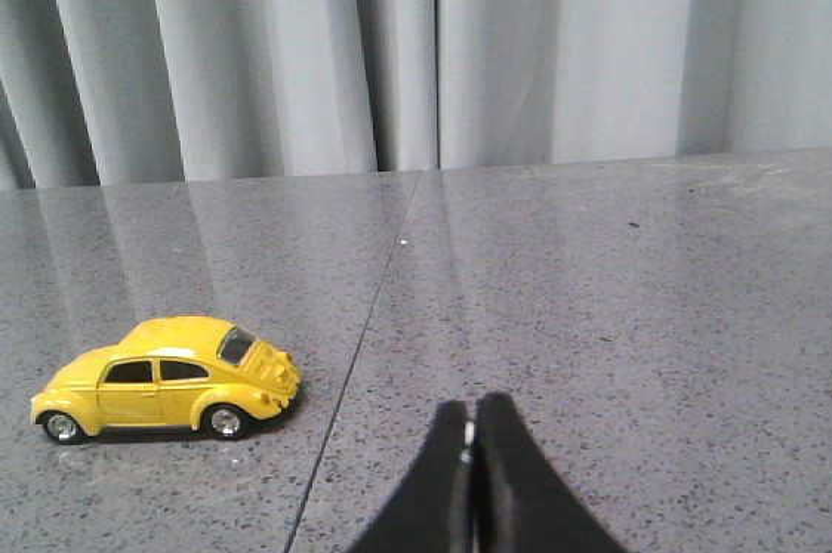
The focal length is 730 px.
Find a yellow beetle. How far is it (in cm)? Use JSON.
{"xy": [199, 373], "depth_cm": 29.6}
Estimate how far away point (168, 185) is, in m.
0.701
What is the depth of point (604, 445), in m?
0.280
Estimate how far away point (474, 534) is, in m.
0.091
